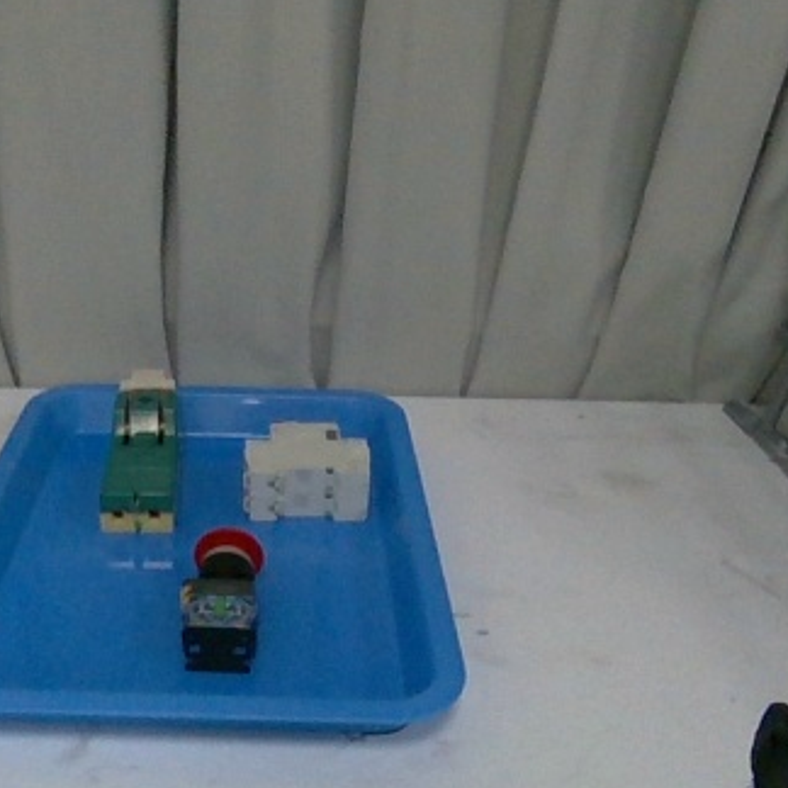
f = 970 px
Question: Is the blue tray at (x=10, y=623) less than 330 millimetres away from the gripper tips or not? Answer yes or no.
Answer: no

